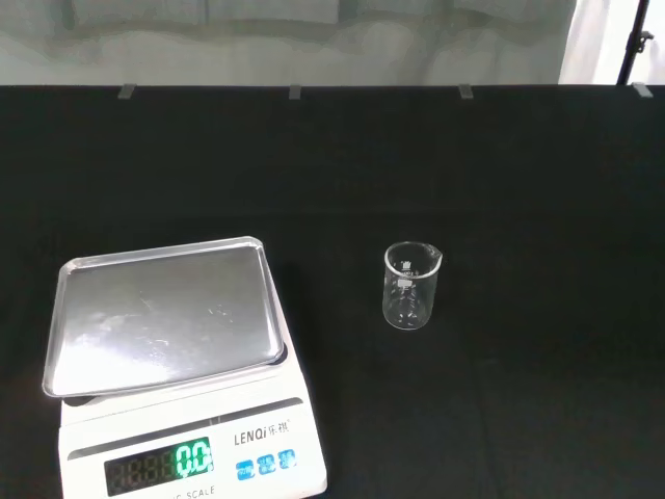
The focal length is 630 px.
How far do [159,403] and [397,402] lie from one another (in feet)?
0.679

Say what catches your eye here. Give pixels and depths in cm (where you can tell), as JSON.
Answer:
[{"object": "beaker", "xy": [410, 285]}, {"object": "scale", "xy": [178, 365], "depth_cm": 51.3}]

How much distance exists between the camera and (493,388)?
585 mm

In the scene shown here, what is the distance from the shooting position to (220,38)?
51.05 inches

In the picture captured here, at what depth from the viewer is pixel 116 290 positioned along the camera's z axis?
1.879 ft

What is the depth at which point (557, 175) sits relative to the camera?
0.843 m

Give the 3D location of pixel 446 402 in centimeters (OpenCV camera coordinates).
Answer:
(9.9, 13.7, 57.2)

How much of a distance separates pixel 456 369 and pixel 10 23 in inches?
45.13

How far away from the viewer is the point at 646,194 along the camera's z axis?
2.668 feet

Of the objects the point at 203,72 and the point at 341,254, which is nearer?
the point at 341,254

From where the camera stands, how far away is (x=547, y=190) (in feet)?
2.679

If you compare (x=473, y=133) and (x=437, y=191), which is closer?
(x=437, y=191)

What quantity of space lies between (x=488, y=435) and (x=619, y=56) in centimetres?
102.4

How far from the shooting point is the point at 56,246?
72.3 centimetres

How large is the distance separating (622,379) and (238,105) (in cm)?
65.5

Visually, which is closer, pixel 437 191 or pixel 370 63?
pixel 437 191

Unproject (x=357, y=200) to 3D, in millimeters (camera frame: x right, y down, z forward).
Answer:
(28, -64, 796)

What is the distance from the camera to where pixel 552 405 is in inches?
22.51
